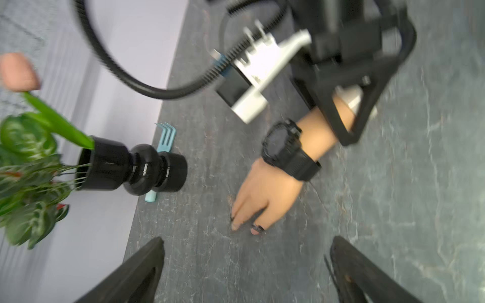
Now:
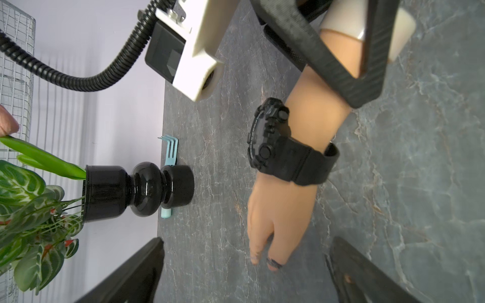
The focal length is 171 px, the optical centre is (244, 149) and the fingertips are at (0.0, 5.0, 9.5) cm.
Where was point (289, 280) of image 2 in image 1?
[267, 262]
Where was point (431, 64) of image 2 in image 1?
[391, 118]
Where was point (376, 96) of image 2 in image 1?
[355, 141]
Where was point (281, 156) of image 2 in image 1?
[293, 159]
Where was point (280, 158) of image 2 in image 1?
[291, 160]
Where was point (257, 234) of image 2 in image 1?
[251, 207]
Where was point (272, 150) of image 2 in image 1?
[290, 154]
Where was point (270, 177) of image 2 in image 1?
[279, 171]
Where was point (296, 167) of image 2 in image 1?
[299, 168]
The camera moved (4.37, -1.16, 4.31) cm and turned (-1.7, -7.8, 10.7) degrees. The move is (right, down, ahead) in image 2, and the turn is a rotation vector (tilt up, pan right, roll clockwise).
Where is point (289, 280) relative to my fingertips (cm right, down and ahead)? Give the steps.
In image 1: (267, 262)
Lens distortion: small
Without the rotation = (267, 262) rotated by (1.7, 7.8, -10.7) degrees = (311, 250)
Parallax in y = 250 - 280 = -30 px
Pixels from centre = 250 - 149 = 101 px
Depth = (focal length * move down - pixels from centre * move ahead) / parallax = (171 * (-1.16) - 101 * 4.31) / (-30) = (-198.36 - 435.31) / (-30) = -633.67 / (-30) = 21.1 cm
Right of the camera ≈ 5.5 cm
Down from the camera ≈ 15.2 cm
From the fingertips = (right, down, depth) - fingertips = (5.5, 15.2, 21.1) - (0.0, 5.0, 9.5) = (5.5, 10.2, 11.6) cm
Would the fingertips close on that exact spot? no
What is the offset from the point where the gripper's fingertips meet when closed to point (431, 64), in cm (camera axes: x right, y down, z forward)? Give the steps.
In image 1: (391, 118)
Lens distortion: small, but non-square pixels can throw off triangulation
Estimated depth ≈ 13.7 cm
Right of the camera ≈ 15.1 cm
Down from the camera ≈ -6.4 cm
From the fingertips = (right, down, depth) - fingertips = (15.1, -6.4, 13.7) - (0.0, 5.0, 9.5) = (15.1, -11.4, 4.2) cm
Would the fingertips close on that exact spot? no
